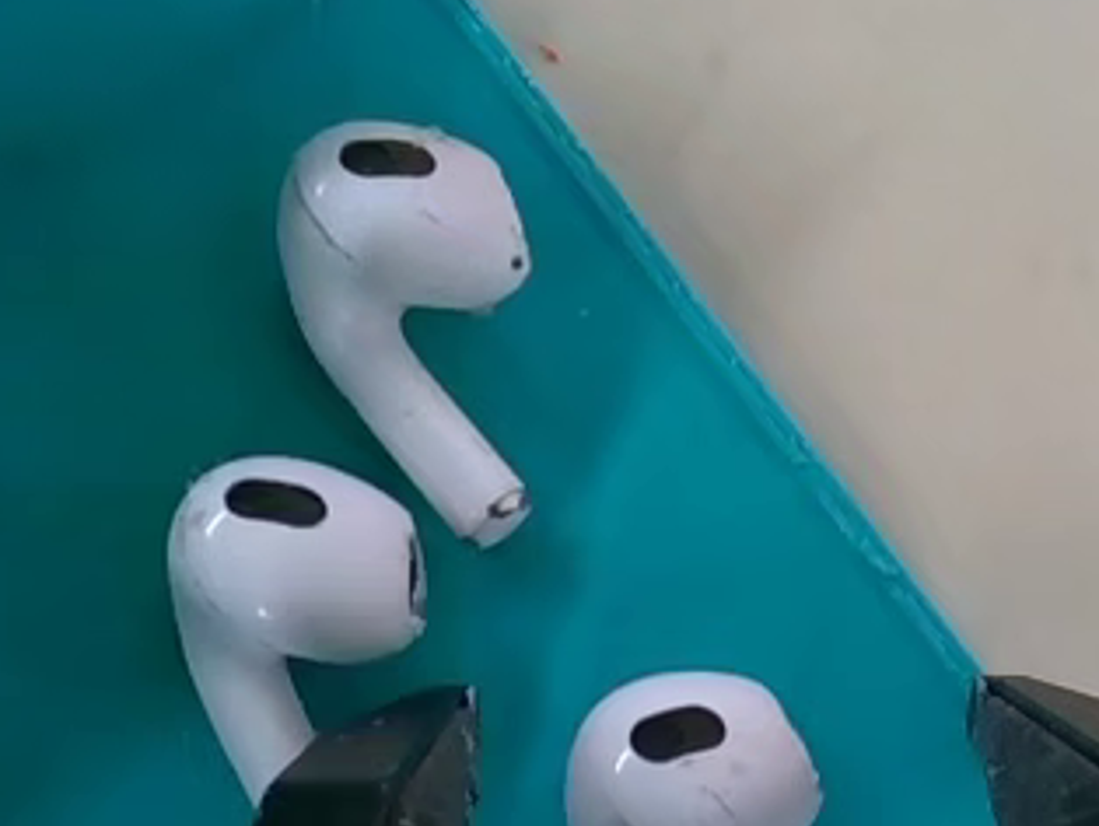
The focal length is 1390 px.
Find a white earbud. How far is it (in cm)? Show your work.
Location: (404, 215)
Edge pixels: (402, 127), (402, 467)
Size in the image = 467 − 127 = 340 px
Actual size ≈ 2.8 cm
Depth = focal length × actual size / size in the image = 1390 × 2.8 / 340 = 11.4 cm
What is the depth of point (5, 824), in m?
0.112
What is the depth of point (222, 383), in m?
0.120
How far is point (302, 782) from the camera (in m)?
0.087
